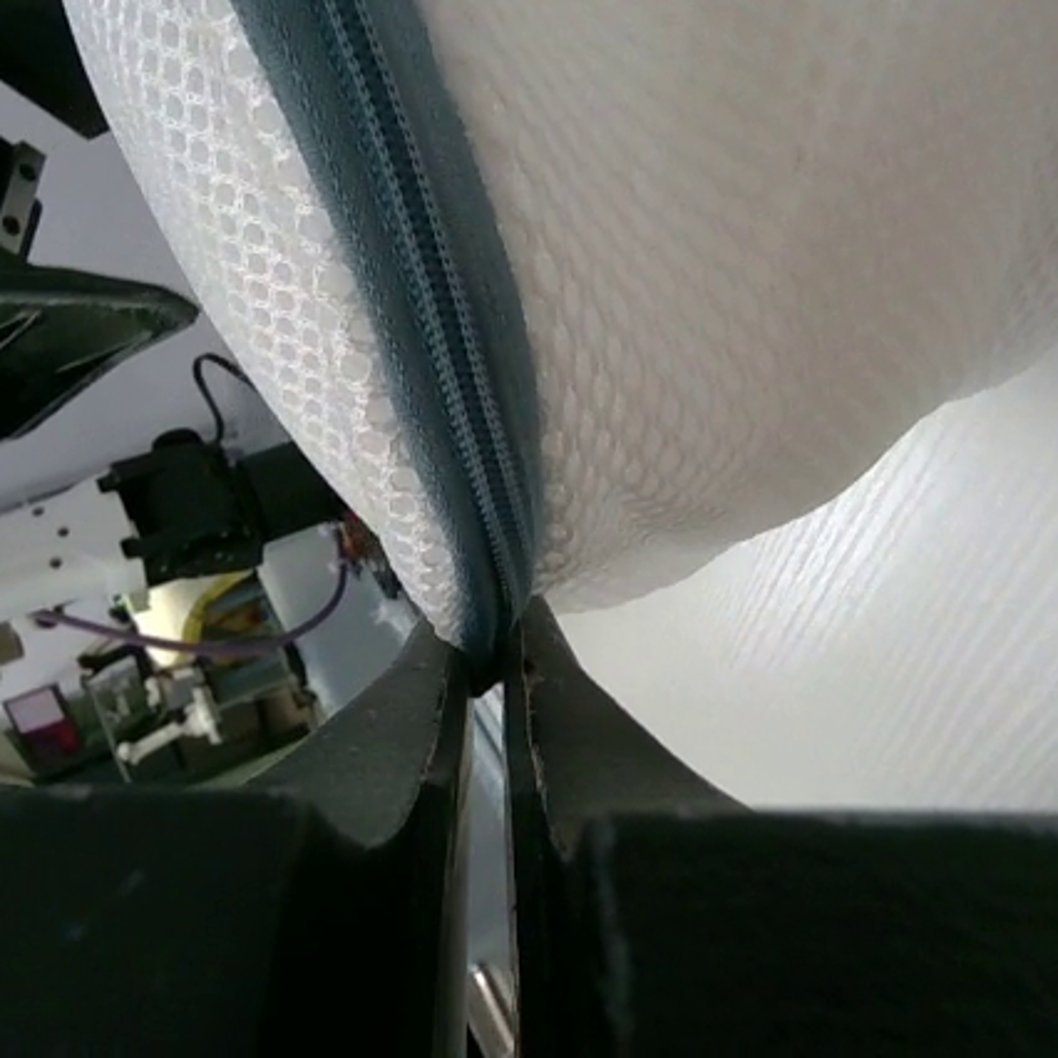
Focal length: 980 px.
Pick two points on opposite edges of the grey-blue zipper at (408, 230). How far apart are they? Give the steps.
Real size ≈ 1.3 cm
Opposite edges: (348, 252), (486, 203)
Size in pixels = √((486 − 348)² + (252 − 203)²) = 146 px
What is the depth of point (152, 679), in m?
3.53
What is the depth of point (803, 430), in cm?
12.2
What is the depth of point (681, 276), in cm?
10.0
